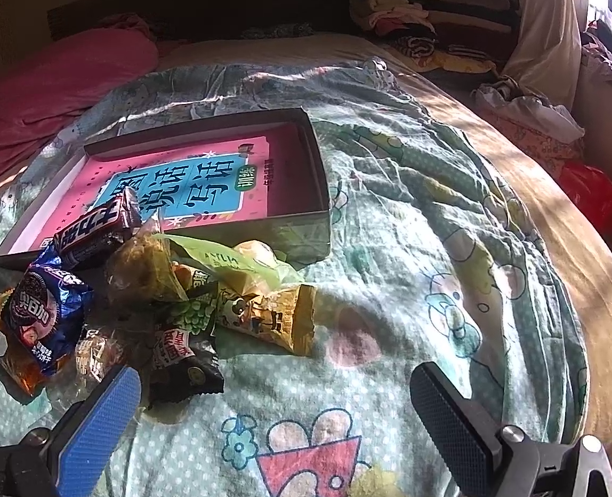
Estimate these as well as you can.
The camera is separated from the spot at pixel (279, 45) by 47 in.
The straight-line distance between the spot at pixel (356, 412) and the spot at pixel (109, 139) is 17 in.
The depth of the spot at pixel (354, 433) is 6 in.
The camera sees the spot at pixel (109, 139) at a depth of 14 in.
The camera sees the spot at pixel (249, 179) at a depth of 12 in.
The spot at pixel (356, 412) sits 6 in from the camera.
